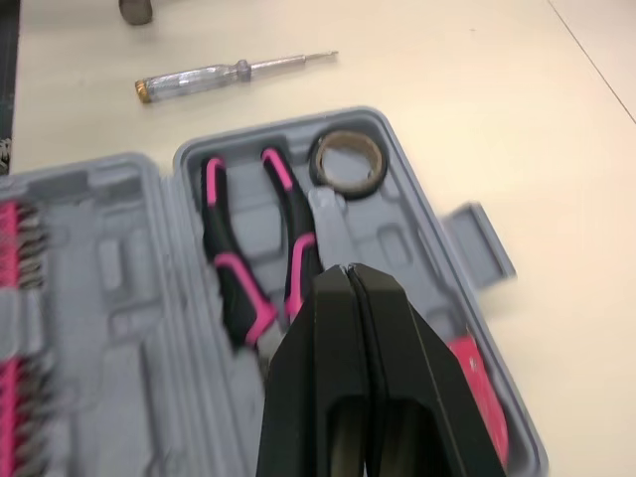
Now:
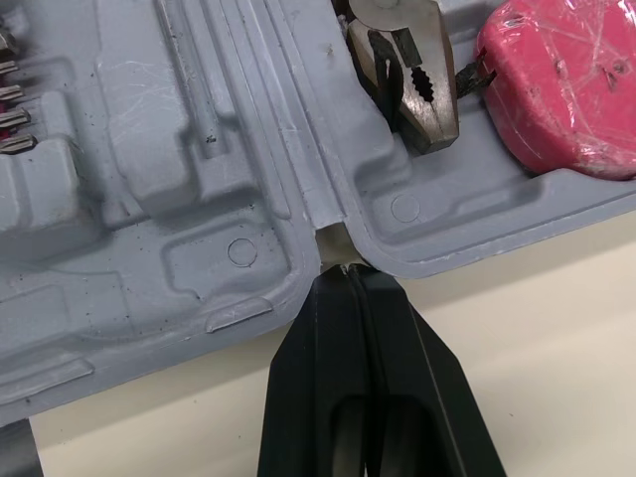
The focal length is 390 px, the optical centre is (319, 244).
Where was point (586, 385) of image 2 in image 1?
out of view
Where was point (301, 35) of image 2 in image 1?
[234, 386]
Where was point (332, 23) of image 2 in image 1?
[255, 375]
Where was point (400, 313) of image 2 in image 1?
on the gripper
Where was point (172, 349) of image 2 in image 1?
out of view
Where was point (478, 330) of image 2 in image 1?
out of view
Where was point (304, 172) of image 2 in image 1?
out of view
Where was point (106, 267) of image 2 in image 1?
out of view
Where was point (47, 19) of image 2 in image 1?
[66, 349]
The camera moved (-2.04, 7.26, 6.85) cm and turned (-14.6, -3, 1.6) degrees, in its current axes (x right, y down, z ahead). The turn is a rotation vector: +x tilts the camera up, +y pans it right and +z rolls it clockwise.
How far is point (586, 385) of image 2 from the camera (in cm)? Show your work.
In image 1: out of view, so can't triangulate
Depth by eye ≈ 11.0 cm
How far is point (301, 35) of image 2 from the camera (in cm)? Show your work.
In image 1: (234, 386)
Lens distortion: small
With the camera's turn undone = (234, 386) rotated by (14.6, 3, -1.6) degrees = (262, 282)
Disparity in y = 282 − 35 = 247 px
Pixels from centre = 282 − 244 = 38 px
Depth = (focal length × move down − pixels from centre × move ahead) ÷ disparity = (390 × 7.26 − 38 × 6.85) ÷ 247 = (2831.4 − 260.3) ÷ 247 = 2571.1 ÷ 247 = 10.4 cm
